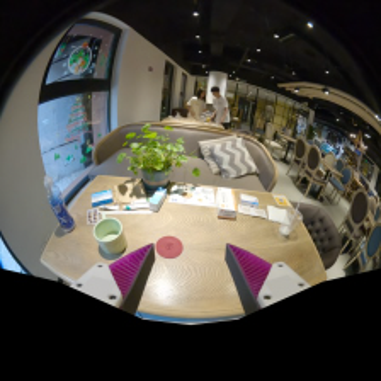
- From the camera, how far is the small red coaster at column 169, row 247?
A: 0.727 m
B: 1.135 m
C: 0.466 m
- C
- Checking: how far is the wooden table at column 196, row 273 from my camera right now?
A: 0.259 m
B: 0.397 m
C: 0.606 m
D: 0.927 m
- B
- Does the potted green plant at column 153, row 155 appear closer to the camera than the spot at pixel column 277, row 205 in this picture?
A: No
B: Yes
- B
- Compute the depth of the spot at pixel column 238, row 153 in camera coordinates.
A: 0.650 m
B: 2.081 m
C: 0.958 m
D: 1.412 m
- D
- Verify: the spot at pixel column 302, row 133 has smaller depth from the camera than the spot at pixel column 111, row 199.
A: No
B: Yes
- A
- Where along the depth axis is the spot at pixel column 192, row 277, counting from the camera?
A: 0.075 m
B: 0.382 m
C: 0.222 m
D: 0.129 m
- B
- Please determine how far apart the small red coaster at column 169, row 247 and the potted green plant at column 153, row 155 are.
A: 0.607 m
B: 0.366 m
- B
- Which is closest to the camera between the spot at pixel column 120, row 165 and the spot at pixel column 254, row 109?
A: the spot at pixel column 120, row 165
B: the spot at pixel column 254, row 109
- A
